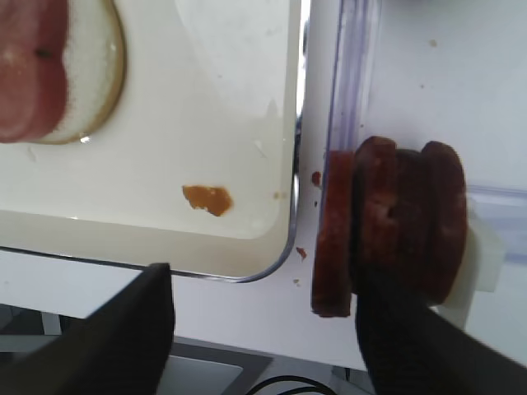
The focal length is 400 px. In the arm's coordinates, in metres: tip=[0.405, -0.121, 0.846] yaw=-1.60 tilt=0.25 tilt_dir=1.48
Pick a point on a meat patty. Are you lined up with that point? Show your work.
Meat patty: at (34, 26)
Where the gripper would land: (297, 215)
Gap right in the image: about -0.110 m
Gap up in the image: about 0.074 m
Image right, in the arm's axes = (cos(yaw), sin(yaw)) = (cos(-1.60), sin(-1.60)) = (-0.029, -1.000)
Image up, in the arm's axes = (-sin(yaw), cos(yaw)) = (1.000, -0.029)
Move = gap right * image right + gap up * image up = -0.110 * (-0.029, -1.000) + 0.074 * (1.000, -0.029) = (0.077, 0.108) m
Goal = tip + move = (0.405, -0.121) + (0.077, 0.108) = (0.482, -0.013) m
Distance to move = sqrt(0.077^2 + 0.108^2) = 0.133 m
Lined up (within 0.02 m)? 0.133 >= 0.02, so no
